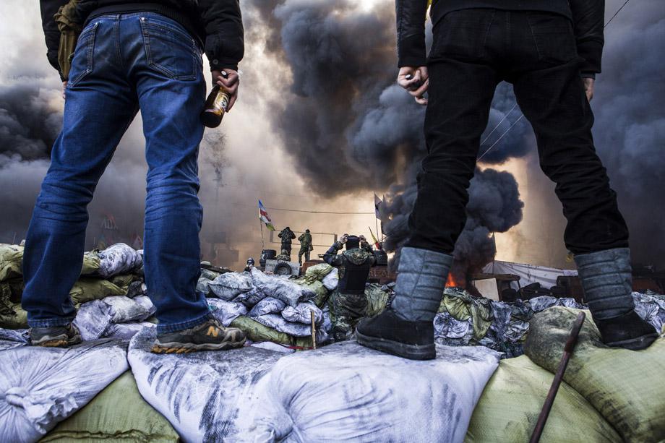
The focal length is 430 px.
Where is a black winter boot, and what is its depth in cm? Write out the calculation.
Location: (613, 298)
Edge pixels: (594, 252), (634, 350)
Span in pixels = √((634 - 594)² + (350 - 252)²) = 106 px
Actual span ≈ 28.3 cm
Distance from the camera = focal length × actual span / span in pixels = 430 × 28.3 / 106 = 114.8 cm
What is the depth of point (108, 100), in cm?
141.2
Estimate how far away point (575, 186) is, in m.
1.229
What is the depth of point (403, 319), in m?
1.164
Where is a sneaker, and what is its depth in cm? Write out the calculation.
Location: (199, 339)
Edge pixels: (152, 345), (244, 334)
Span in pixels = √((244 - 152)² + (345 - 334)²) = 93 px
Actual span ≈ 27.1 cm
Distance from the camera = focal length × actual span / span in pixels = 430 × 27.1 / 93 = 125.3 cm
